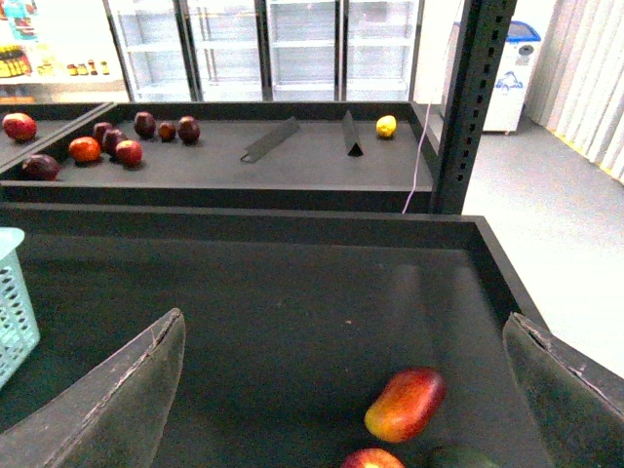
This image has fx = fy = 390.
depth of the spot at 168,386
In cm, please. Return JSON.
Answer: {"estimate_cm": 8.9}
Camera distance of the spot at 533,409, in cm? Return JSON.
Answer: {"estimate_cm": 8.8}
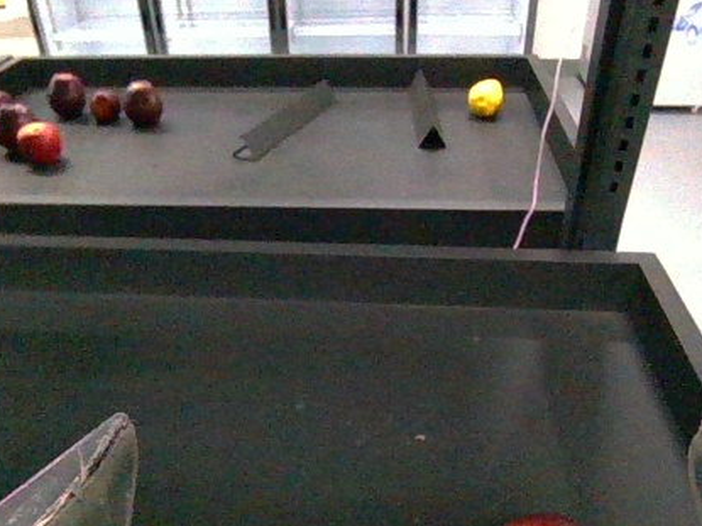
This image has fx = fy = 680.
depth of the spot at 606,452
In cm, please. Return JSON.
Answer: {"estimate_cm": 61.5}
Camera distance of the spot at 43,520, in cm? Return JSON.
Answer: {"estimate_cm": 7.4}
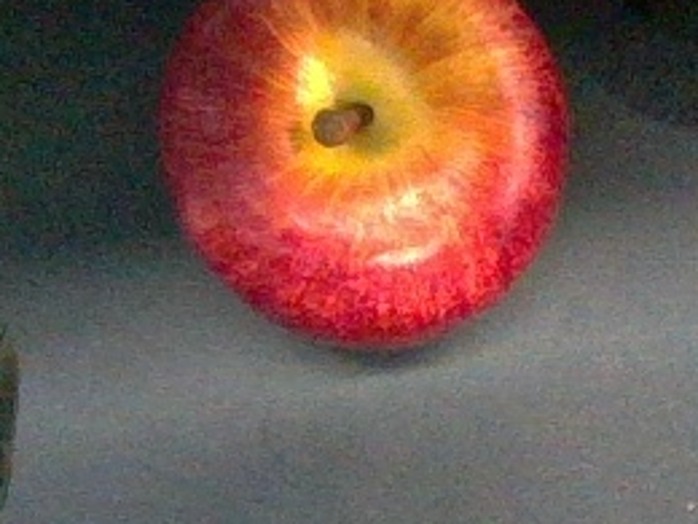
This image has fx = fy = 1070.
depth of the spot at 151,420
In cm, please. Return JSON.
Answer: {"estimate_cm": 24.3}
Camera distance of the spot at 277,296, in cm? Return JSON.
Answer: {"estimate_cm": 18.5}
